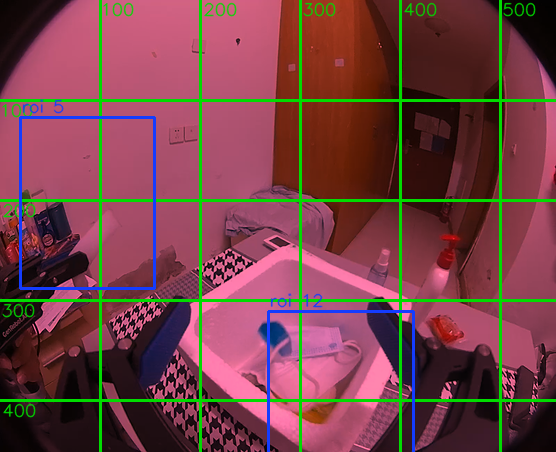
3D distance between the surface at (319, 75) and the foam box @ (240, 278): 144.7 centimetres
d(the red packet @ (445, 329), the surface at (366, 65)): 165.1 centimetres
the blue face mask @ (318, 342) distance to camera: 23.5 centimetres
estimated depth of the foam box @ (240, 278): 21.7 centimetres
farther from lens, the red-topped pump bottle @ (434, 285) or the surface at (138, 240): The surface at (138, 240)
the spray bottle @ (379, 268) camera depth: 34.8 centimetres
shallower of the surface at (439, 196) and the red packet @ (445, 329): The red packet @ (445, 329)
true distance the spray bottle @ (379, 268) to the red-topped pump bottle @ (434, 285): 11.1 centimetres
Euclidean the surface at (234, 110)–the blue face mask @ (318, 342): 131.4 centimetres
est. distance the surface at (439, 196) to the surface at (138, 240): 400.1 centimetres
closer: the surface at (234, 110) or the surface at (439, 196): The surface at (234, 110)
